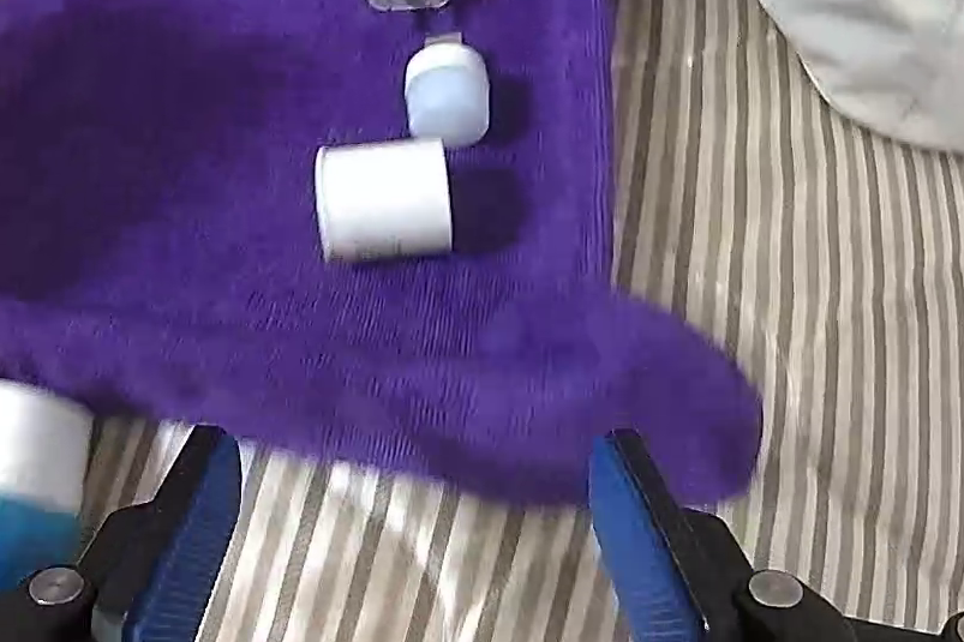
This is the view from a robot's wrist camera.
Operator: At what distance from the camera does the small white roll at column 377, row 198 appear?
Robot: Depth: 0.174 m.
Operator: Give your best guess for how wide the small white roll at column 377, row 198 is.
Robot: Around 0.032 m, I'd say.
